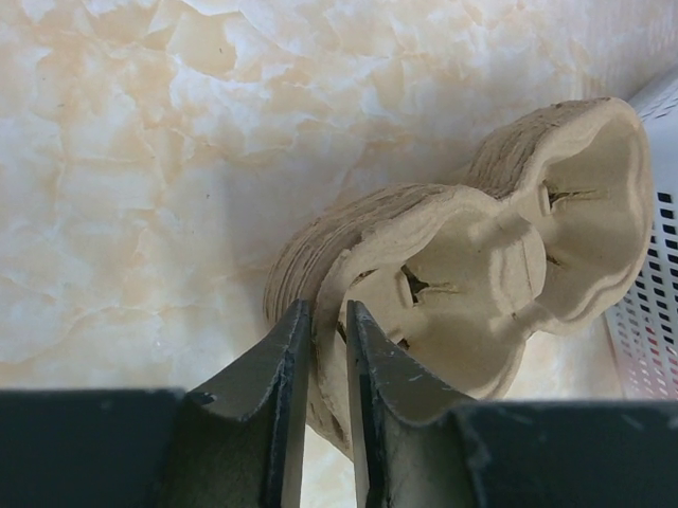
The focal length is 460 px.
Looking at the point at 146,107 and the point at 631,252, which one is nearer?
the point at 146,107

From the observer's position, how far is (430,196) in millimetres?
166

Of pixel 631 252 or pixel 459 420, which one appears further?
pixel 631 252

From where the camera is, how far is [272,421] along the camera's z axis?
63mm

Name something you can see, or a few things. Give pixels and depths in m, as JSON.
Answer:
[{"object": "brown two-hole cardboard carrier", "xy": [506, 242], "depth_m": 0.187}]

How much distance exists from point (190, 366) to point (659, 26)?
426 millimetres

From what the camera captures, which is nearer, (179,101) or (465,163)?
(179,101)

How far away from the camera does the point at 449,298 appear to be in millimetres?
209

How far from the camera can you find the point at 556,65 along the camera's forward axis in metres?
0.309

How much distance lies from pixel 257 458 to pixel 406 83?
235 millimetres

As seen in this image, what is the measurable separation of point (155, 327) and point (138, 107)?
0.308ft

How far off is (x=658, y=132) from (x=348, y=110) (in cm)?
17.2

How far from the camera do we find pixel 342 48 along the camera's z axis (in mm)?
227

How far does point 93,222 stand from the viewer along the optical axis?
0.182 metres

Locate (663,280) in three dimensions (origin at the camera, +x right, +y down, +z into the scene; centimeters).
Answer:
(20.3, 1.7, 28.9)

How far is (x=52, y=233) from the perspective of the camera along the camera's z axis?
17.5cm

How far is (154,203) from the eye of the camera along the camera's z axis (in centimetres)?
19.3

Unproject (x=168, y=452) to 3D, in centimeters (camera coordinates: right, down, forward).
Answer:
(-1.2, 1.4, 3.1)
